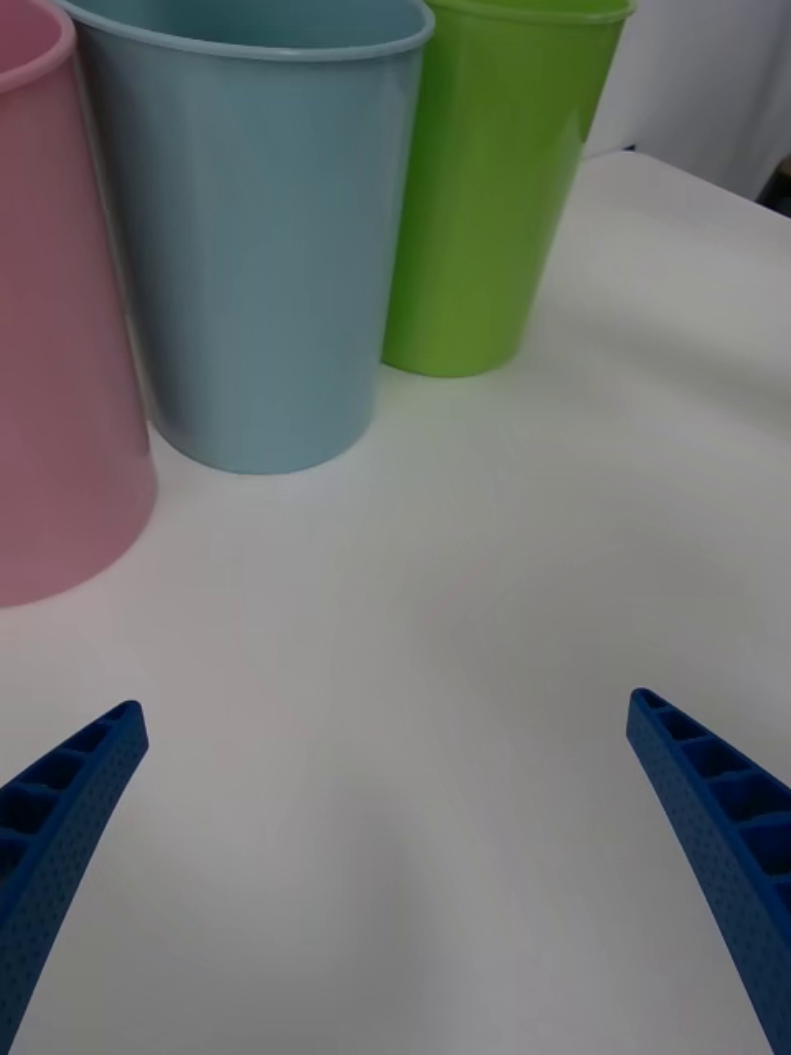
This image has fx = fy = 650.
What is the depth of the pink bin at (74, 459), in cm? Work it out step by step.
Physical size ≈ 20.5 cm
Edge pixels: (78, 94), (78, 582)
Size in the image = 582 - 94 = 488 px
Depth = focal length * physical size / size in the image = 650 * 20.5 / 488 = 27.3 cm
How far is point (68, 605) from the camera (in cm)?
31.3
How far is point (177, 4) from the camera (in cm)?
32.2
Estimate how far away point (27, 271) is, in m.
0.217
